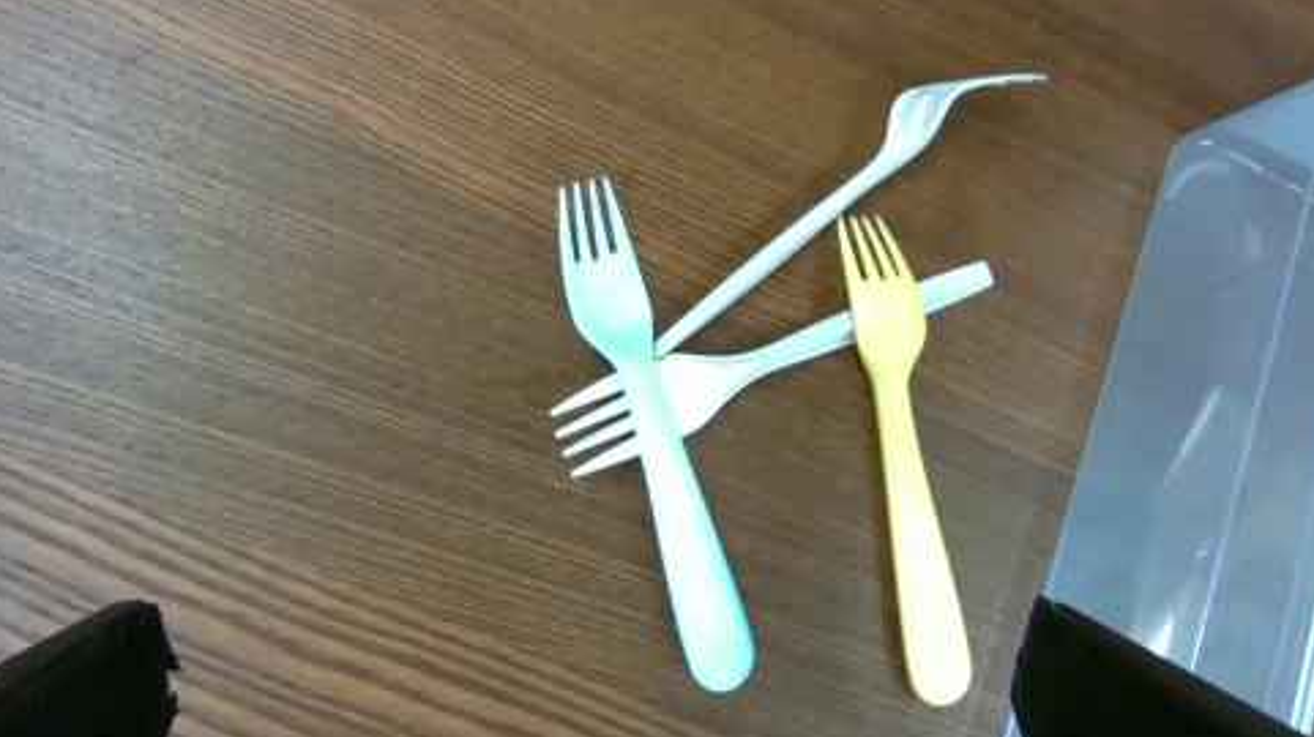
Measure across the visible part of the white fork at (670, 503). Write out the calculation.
Real size ≈ 15.8 cm
Endpoints: (574, 188), (727, 689)
Size in pixels = √((727 - 574)² + (689 - 188)²) = 524 px
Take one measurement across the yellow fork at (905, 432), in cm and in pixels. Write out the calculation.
Real size ≈ 15.7 cm
Endpoints: (872, 219), (949, 702)
Size in pixels = √((949 - 872)² + (702 - 219)²) = 489 px
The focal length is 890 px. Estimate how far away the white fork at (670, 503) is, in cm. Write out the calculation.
Distance = focal length · real size / size in pixels = 890 · 15.8 / 524 = 26.8 cm
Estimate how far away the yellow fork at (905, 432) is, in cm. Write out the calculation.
Distance = focal length · real size / size in pixels = 890 · 15.7 / 489 = 28.6 cm
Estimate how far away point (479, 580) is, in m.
0.257
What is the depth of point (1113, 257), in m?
0.320
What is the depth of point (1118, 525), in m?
0.306
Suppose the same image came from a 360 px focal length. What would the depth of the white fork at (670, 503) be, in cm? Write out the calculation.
Distance = focal length · real size / size in pixels = 360 · 15.8 / 524 = 10.9 cm
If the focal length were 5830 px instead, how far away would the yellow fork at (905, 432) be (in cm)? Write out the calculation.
Distance = focal length · real size / size in pixels = 5830 · 15.7 / 489 = 187.2 cm
